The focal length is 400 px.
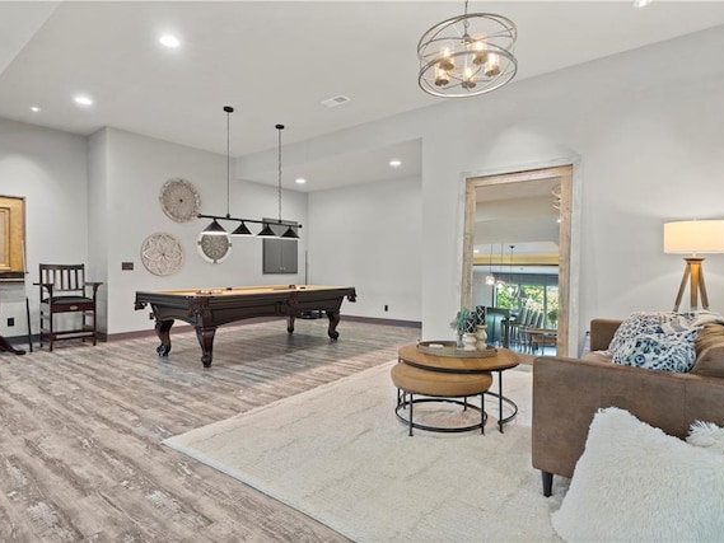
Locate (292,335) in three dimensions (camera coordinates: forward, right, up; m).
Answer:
(6.41, -1.12, -1.01)

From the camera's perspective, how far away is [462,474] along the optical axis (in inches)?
84.5

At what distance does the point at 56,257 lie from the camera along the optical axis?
19.5ft

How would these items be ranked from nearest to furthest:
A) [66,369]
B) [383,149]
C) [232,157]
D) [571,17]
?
[571,17] → [66,369] → [383,149] → [232,157]

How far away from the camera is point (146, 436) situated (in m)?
2.62

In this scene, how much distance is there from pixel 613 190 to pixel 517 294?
4.63 ft

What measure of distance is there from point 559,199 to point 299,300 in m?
3.31

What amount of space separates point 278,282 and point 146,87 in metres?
4.62

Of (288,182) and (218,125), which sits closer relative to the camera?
(218,125)

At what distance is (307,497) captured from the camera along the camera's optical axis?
1936 mm

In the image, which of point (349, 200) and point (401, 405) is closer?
point (401, 405)

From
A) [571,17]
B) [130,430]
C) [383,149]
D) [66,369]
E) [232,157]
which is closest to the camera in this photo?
[130,430]

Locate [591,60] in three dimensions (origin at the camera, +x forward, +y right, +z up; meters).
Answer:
(4.11, 2.30, 2.13)

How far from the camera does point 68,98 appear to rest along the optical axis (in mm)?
4874

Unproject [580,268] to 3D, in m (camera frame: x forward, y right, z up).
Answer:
(4.12, 2.21, 0.03)

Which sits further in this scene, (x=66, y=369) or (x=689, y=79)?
(x=66, y=369)

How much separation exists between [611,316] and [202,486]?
3780 millimetres

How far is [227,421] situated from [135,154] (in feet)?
16.5

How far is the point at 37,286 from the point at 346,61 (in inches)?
210

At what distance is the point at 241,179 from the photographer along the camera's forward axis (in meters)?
7.74

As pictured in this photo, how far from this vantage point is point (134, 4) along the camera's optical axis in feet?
10.4

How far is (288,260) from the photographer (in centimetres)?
872

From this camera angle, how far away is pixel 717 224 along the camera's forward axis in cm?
310
